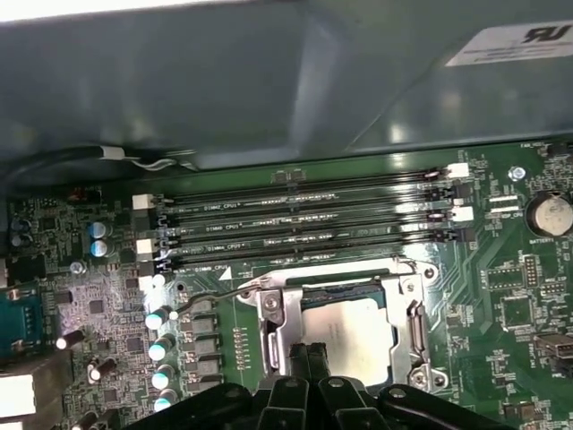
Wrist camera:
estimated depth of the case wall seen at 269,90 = 0.092 meters.
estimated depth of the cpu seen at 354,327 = 0.174 meters.
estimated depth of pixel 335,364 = 0.174 meters.
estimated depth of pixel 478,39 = 0.070 meters.
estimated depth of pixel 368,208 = 0.181 meters.
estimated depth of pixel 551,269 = 0.186 meters.
